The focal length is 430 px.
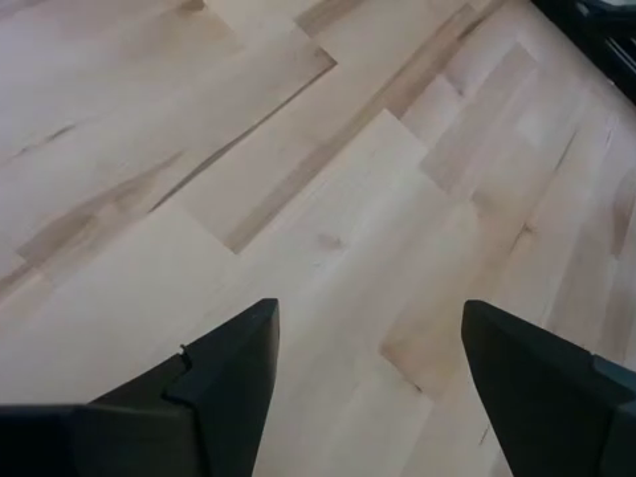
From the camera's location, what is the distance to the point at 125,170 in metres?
0.211

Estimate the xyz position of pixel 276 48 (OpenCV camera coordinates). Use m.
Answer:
(-0.027, -0.123, 0.278)

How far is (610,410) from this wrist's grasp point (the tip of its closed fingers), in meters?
0.059

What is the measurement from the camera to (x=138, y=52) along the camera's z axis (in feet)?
0.782

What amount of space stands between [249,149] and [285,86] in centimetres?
5.5

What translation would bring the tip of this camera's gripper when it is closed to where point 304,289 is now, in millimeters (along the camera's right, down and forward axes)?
(-21, 6, 114)

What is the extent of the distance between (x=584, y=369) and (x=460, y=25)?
379 mm

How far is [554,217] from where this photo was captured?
0.325 metres

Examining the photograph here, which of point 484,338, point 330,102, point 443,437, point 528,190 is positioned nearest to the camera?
point 484,338

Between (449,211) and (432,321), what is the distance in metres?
0.079

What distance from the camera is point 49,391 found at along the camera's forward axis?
0.167 m

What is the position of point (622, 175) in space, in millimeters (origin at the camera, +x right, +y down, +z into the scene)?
(283, -59, 387)

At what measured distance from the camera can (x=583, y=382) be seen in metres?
0.062

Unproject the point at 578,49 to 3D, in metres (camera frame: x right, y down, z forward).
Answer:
(0.277, -0.201, 0.444)

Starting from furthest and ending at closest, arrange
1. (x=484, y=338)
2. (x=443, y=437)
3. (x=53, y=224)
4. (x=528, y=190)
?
(x=528, y=190), (x=443, y=437), (x=53, y=224), (x=484, y=338)

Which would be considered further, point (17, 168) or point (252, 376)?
point (17, 168)

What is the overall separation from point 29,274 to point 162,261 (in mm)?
52

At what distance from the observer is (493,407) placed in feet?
0.290

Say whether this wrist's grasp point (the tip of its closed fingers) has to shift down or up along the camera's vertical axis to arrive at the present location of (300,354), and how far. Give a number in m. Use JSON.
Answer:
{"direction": "down", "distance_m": 0.036}

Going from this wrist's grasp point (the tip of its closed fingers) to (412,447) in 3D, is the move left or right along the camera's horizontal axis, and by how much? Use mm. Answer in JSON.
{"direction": "right", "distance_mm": 34}

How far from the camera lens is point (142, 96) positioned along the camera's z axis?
0.230 metres

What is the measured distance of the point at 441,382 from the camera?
0.766 feet

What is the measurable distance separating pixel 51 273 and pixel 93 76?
10.6 centimetres

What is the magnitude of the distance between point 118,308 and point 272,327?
0.390 ft

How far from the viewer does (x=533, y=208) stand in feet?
1.046

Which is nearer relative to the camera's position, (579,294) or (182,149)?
(182,149)

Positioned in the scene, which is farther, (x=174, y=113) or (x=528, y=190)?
(x=528, y=190)
